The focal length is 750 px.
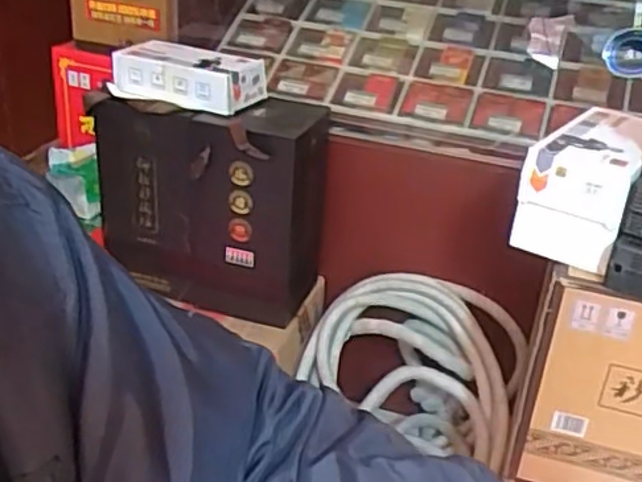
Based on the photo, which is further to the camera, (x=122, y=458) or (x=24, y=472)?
(x=122, y=458)

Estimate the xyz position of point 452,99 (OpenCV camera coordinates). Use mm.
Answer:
(228, -245, 1297)

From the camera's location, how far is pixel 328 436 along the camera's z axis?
395 mm

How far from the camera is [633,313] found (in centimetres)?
83.2

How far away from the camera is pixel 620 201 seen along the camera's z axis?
0.816m

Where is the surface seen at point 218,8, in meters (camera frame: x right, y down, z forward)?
(-0.201, -0.456, 1.478)

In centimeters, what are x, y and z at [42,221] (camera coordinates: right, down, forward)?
(-10.3, -0.7, 28.0)

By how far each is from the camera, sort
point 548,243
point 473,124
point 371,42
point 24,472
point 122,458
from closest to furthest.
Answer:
1. point 24,472
2. point 122,458
3. point 548,243
4. point 473,124
5. point 371,42

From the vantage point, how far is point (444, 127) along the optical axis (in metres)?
1.274

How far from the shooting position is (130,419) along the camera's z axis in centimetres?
30.9

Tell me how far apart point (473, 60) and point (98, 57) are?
0.692m

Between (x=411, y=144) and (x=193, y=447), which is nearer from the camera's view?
(x=193, y=447)

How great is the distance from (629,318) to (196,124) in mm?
692

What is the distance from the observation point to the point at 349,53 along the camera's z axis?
1.382m

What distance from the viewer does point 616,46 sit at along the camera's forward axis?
1.077 m

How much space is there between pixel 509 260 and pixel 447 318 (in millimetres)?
152

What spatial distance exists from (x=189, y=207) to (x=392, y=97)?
0.406 meters

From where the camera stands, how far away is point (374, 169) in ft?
4.395

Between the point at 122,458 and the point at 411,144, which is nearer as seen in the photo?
the point at 122,458

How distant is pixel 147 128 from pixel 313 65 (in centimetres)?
34.4

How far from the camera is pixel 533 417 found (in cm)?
94.5

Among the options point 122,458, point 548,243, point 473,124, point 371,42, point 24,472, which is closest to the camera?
point 24,472

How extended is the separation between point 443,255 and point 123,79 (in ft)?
2.067
